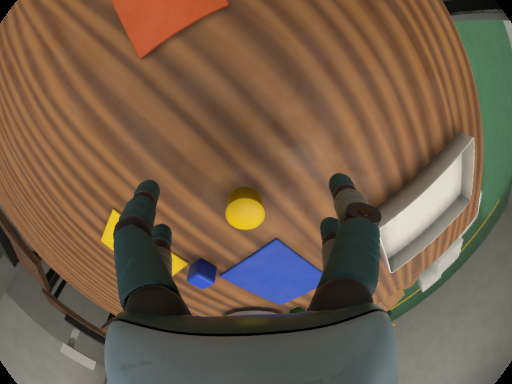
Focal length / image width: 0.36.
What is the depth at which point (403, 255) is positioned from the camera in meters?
0.260

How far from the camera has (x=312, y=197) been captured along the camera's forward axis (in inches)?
8.21

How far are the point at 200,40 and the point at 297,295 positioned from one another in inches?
15.92

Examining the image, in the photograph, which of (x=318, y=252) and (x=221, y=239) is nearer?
(x=221, y=239)

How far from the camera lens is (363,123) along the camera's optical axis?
166 mm

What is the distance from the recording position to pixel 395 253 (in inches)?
10.85

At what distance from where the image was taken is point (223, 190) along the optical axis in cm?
20.0

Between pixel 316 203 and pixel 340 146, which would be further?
pixel 316 203

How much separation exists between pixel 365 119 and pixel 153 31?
0.233 m

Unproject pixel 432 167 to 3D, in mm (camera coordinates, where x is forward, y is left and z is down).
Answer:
(177, -252, -35)

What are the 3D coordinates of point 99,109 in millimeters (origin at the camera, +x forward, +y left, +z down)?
(143, 179, -94)

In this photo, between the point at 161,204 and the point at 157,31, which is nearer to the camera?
the point at 157,31

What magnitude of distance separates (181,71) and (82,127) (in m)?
0.152

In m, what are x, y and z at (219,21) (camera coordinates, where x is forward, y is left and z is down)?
(0.115, 0.033, -0.155)

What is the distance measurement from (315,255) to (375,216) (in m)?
0.213

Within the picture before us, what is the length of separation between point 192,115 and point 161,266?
14.8 cm

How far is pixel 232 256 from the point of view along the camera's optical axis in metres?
0.252

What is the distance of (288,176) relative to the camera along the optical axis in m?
0.195

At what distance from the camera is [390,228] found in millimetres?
241

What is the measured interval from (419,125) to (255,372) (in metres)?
0.282

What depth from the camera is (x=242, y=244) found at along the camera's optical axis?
24.1cm
